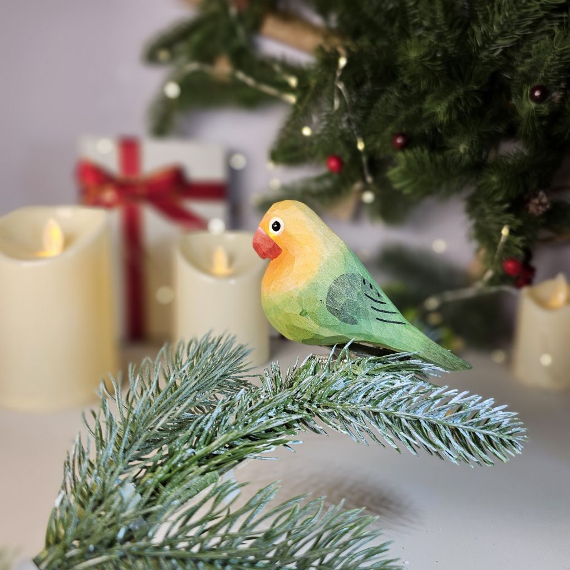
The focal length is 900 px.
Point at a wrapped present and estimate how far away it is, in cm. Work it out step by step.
Position in the image: (151, 215)
Endpoints: (145, 336), (155, 140)
Apparent span = sqrt((155 - 145)**2 + (336 - 140)**2) = 196 px
Real span ~ 15.4 cm
Distance = focal length * real span / apparent span = 900 * 15.4 / 196 = 70.7 cm
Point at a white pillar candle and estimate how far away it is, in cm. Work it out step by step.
Position in the image: (220, 290)
Endpoints: (198, 232), (256, 364)
Apparent span = sqrt((256 - 198)**2 + (364 - 232)**2) = 144 px
Real span ~ 9.1 cm
Distance = focal length * real span / apparent span = 900 * 9.1 / 144 = 56.9 cm
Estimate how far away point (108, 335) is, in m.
0.595
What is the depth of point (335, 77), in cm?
52.9
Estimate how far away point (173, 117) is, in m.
0.729
